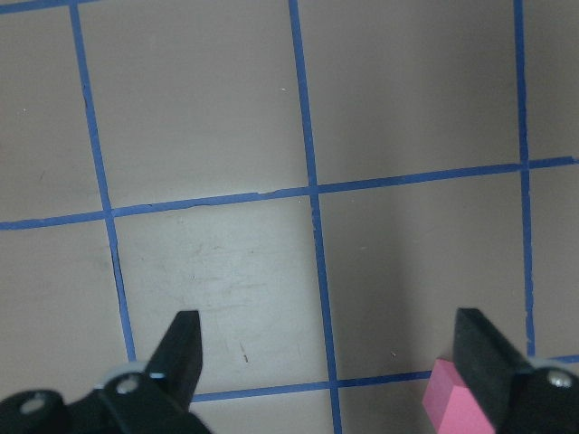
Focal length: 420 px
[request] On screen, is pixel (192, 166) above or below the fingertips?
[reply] In the picture, pixel (192, 166) is above the fingertips.
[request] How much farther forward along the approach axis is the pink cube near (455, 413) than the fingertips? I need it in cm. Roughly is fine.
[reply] 25 centimeters ahead.
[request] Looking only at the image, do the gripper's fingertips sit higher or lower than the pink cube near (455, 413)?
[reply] In the image, the gripper's fingertips appear higher than the pink cube near (455, 413).
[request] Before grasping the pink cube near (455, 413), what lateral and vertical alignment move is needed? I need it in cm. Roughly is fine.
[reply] 15 centimeters to the right and 23 centimeters down.
